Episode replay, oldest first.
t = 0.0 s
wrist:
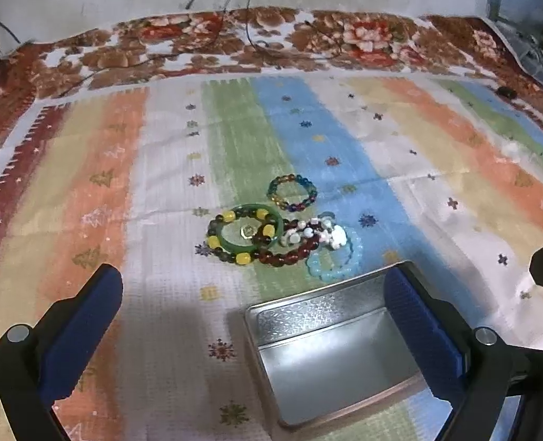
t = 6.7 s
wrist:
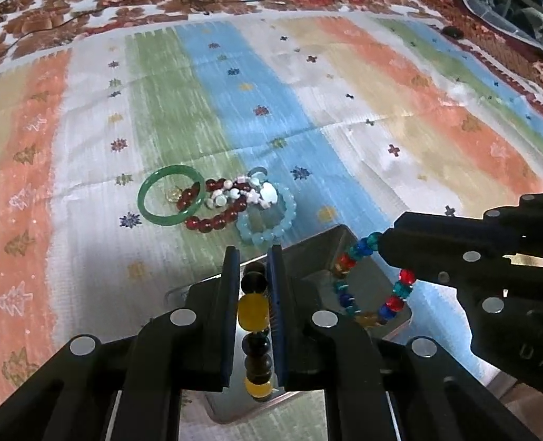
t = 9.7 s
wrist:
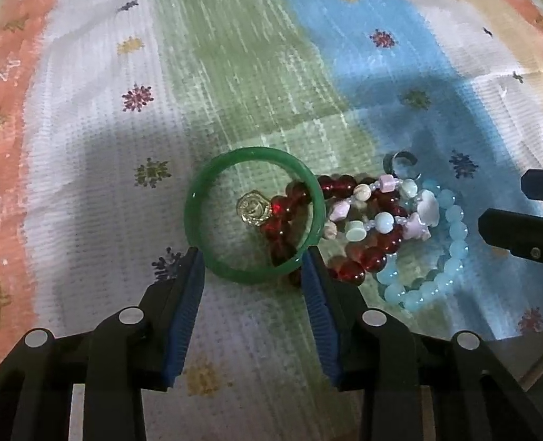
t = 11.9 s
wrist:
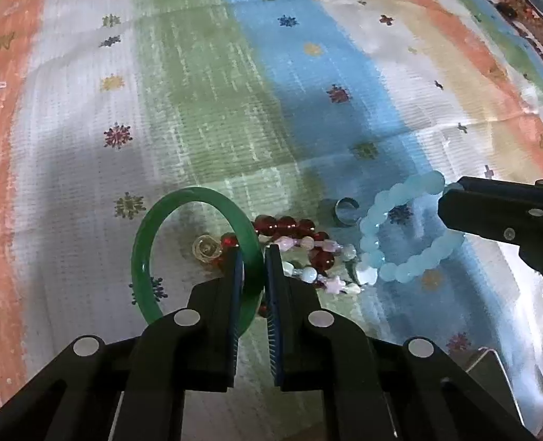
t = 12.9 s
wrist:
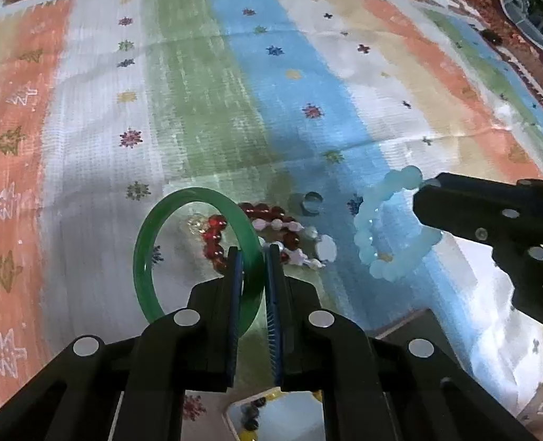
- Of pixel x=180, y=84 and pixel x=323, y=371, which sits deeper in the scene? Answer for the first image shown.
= pixel x=180, y=84
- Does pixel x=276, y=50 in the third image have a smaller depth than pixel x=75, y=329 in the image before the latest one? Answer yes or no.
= no
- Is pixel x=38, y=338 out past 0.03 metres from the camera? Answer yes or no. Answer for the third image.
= yes
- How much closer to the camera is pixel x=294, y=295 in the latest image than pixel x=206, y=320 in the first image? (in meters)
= 0.180
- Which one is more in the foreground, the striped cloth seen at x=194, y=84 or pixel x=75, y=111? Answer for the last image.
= pixel x=75, y=111
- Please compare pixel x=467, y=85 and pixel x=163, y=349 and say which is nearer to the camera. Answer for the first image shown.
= pixel x=163, y=349
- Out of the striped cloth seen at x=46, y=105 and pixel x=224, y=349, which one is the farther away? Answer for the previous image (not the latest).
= striped cloth seen at x=46, y=105
